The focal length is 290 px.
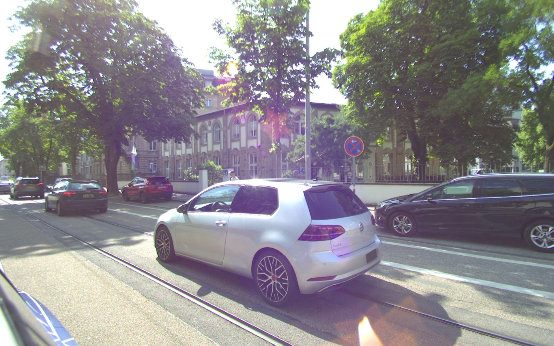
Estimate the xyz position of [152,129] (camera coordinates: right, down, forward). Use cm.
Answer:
(-865, -294, 2072)

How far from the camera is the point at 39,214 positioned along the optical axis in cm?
1254

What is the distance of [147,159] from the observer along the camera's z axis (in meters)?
47.0

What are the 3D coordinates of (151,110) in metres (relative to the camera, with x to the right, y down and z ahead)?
(-10.15, -5.02, 24.08)

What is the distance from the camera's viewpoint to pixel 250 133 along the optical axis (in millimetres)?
27639

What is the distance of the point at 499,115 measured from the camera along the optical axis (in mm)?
14143

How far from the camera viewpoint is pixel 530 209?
18.3ft

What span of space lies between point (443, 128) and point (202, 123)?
23.5 m

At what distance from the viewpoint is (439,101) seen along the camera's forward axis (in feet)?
53.2

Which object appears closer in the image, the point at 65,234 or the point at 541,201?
the point at 541,201

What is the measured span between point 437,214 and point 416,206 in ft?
1.52

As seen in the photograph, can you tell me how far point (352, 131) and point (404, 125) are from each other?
130 inches

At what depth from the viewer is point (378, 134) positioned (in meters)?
23.7

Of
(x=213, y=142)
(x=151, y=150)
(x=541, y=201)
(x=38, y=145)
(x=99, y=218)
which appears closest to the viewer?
(x=541, y=201)

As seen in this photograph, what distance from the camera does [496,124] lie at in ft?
56.1

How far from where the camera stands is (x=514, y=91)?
14.7 meters

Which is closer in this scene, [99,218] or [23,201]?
[99,218]

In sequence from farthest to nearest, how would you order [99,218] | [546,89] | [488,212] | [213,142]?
[213,142] → [546,89] → [99,218] → [488,212]

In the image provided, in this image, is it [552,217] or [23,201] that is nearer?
[552,217]

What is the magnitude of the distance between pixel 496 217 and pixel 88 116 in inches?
1046

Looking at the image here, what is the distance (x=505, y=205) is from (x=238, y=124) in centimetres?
2467

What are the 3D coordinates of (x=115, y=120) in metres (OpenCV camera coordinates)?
(-14.00, -4.44, 25.64)

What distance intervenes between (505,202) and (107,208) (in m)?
13.1
